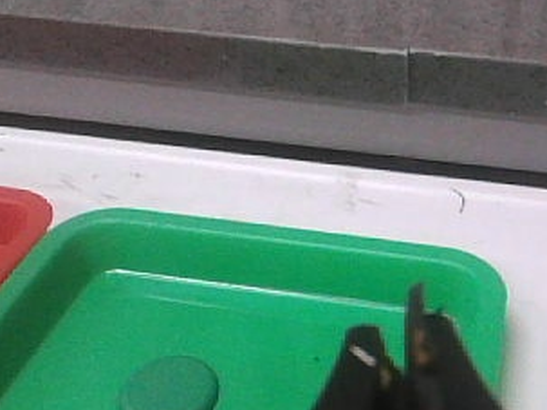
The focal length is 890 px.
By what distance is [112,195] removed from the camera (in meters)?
0.613

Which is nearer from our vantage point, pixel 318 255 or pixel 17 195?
pixel 318 255

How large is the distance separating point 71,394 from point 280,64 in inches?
9.63

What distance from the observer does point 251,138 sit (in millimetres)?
643

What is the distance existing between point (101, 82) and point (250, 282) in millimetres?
215

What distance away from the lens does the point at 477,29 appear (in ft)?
1.872

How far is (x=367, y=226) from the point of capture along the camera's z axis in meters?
0.564

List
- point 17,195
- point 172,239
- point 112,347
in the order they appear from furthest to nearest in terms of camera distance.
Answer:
point 17,195, point 172,239, point 112,347

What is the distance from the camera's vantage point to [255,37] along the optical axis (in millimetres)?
582

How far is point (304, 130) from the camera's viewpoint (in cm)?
62.5

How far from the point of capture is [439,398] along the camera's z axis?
0.091 metres

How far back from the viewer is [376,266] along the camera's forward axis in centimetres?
49.1

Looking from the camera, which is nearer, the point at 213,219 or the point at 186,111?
the point at 213,219

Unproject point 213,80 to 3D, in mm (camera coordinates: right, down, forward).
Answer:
(-40, -85, 610)

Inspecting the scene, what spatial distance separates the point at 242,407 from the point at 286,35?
0.250m

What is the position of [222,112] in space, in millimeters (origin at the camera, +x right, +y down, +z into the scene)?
(-36, -65, 636)

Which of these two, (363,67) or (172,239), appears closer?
(172,239)

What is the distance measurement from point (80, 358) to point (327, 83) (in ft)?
0.754

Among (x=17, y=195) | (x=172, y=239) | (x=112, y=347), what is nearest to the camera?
(x=112, y=347)

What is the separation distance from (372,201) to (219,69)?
136mm

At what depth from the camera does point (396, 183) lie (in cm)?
60.1

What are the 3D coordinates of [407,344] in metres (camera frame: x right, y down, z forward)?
(0.016, 0.016, 0.104)

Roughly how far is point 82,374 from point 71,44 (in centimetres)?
25.4
